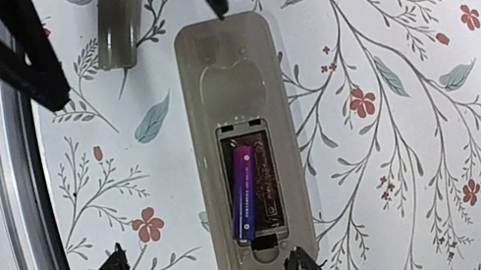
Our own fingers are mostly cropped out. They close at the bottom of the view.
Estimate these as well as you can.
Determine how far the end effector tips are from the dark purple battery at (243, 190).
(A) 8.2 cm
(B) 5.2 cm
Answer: (B)
